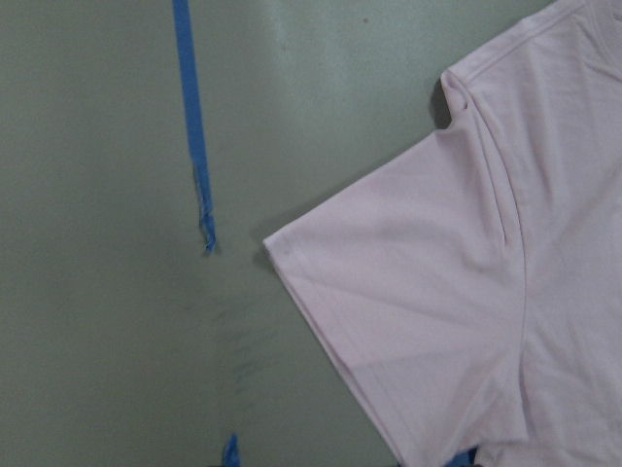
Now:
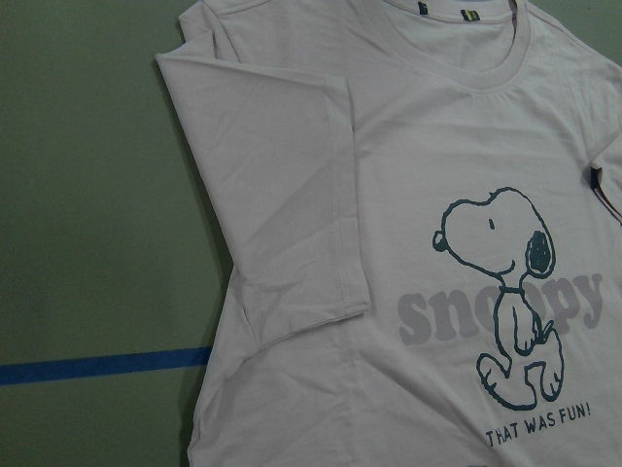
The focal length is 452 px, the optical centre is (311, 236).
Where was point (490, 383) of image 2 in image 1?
out of view
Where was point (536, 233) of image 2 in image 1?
out of view
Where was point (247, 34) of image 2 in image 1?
[492, 98]
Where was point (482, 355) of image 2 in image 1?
out of view
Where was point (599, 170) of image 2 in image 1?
out of view
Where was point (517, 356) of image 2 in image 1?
out of view
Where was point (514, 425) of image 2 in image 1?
out of view
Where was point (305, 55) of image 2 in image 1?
[549, 107]
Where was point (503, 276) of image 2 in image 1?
out of view
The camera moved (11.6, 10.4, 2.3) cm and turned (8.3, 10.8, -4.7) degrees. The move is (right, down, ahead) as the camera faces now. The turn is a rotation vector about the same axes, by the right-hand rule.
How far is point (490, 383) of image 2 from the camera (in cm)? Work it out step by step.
In image 1: out of view, so can't triangulate
Depth by eye ≈ 32.8 cm
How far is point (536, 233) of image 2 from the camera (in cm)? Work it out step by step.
In image 1: out of view, so can't triangulate
Depth by eye ≈ 38.0 cm
